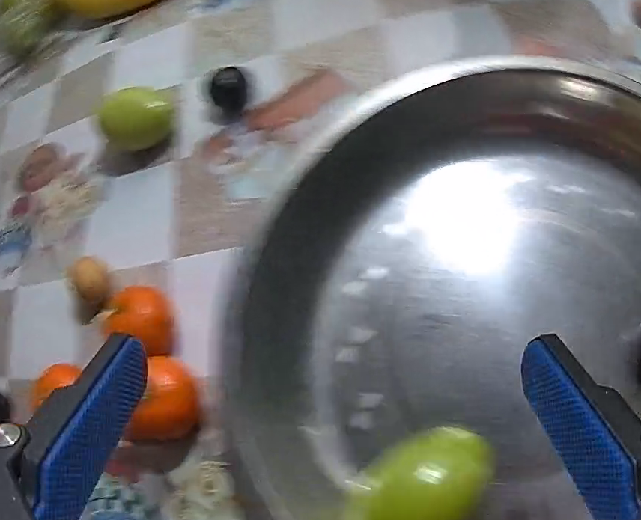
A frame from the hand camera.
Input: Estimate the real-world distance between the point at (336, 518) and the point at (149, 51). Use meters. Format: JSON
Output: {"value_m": 0.320}
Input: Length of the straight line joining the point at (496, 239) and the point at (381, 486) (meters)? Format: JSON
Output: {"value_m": 0.114}
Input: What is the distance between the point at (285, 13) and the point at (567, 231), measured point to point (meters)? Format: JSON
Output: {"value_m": 0.222}
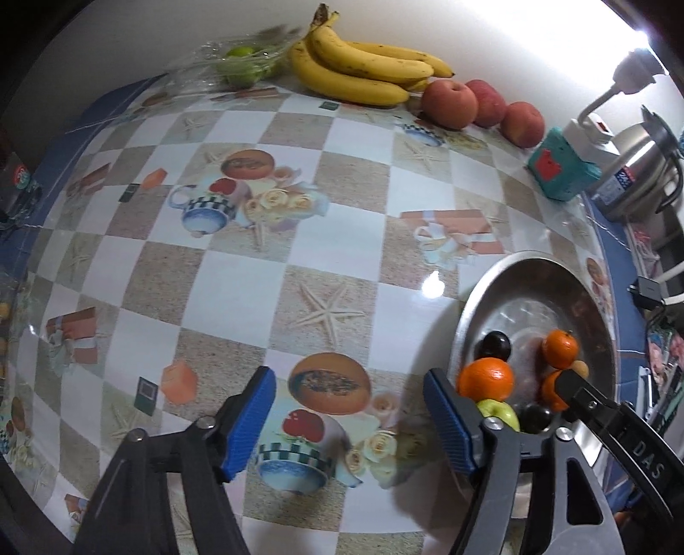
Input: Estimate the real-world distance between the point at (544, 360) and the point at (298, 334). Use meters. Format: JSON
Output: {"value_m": 0.221}
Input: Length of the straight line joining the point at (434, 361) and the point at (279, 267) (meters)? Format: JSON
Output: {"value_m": 0.131}
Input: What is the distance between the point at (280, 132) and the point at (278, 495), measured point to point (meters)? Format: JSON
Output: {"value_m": 0.318}
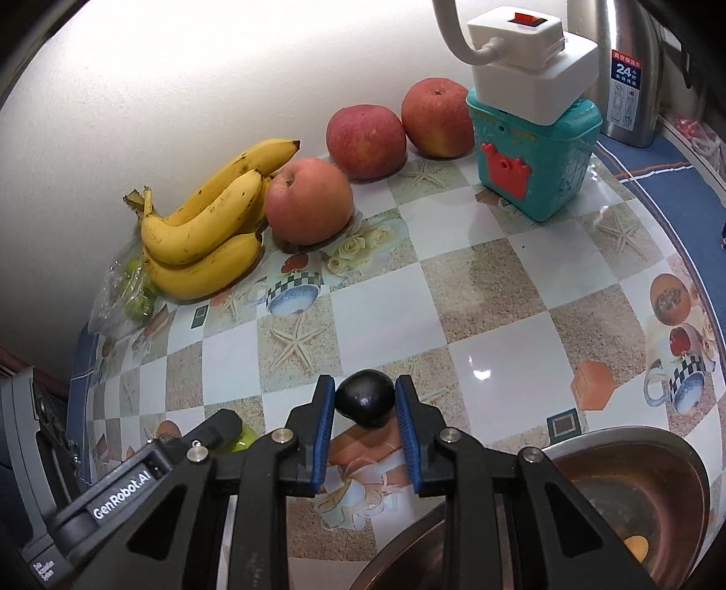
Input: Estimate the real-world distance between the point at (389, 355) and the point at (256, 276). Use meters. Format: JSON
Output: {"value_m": 0.150}
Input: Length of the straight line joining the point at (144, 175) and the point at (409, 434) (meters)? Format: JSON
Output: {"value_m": 0.420}
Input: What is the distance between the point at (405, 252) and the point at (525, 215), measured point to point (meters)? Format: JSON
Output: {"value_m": 0.099}
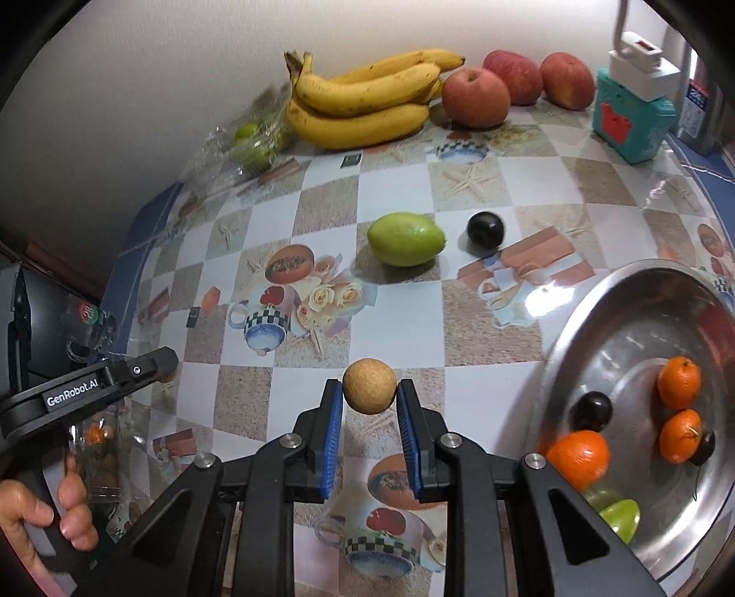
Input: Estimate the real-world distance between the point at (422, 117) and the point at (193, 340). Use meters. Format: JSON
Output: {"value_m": 0.342}
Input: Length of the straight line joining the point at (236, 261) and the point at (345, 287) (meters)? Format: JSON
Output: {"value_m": 0.142}
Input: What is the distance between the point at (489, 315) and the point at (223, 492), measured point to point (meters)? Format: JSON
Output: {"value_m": 0.176}
